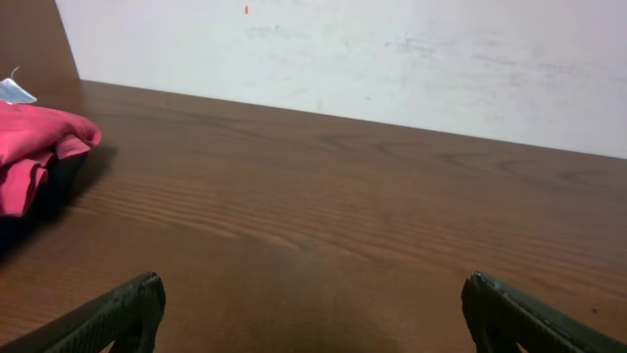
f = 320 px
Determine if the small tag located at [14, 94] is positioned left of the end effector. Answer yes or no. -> yes
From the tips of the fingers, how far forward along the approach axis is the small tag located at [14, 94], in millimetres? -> 279
